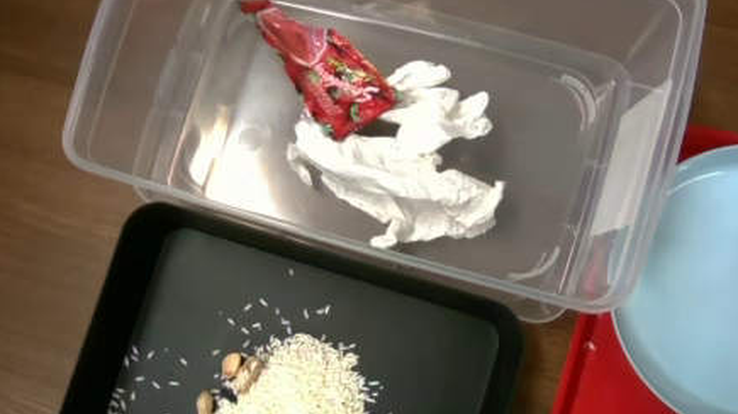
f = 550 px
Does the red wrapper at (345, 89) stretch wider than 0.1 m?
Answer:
no
